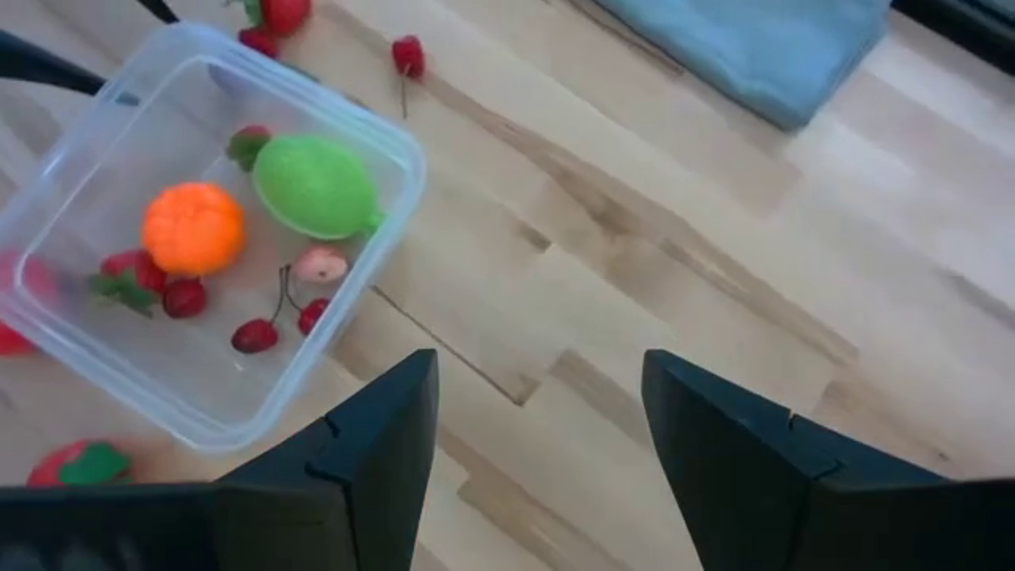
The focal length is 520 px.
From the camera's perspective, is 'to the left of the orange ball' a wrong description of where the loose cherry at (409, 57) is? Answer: yes
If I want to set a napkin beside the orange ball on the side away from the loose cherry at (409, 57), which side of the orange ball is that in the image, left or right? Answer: left
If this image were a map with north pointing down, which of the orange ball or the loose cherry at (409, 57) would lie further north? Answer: the orange ball
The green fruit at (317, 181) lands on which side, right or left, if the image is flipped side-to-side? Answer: right
